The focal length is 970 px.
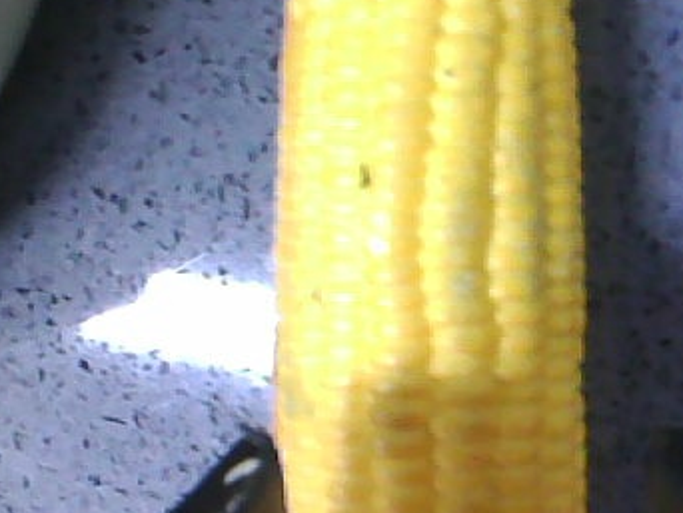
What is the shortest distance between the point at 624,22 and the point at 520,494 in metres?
0.08

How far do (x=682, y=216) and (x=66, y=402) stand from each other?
0.12m

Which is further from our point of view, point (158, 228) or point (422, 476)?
point (158, 228)

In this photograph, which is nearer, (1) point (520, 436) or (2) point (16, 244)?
(1) point (520, 436)

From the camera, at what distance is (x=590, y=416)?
0.16 meters

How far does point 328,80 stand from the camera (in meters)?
0.13

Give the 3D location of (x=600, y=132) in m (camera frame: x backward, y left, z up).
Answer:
(-0.161, -0.044, 0.021)

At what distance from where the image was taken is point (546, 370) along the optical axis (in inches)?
5.17

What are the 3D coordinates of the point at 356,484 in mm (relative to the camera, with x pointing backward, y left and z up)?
(-131, -2, -30)

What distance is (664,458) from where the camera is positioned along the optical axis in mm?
104

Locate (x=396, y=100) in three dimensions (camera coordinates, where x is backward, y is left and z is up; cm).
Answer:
(-12.7, -0.7, 2.0)

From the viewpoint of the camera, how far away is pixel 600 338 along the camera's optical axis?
6.42 inches

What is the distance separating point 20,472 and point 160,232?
0.183 ft

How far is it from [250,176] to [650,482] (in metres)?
0.10

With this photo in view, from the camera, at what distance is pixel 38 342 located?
20.0 cm

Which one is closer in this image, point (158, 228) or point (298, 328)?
point (298, 328)

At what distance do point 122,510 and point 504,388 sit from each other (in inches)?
3.82

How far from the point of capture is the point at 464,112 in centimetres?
12.7

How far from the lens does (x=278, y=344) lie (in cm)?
14.3

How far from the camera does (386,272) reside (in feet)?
0.42
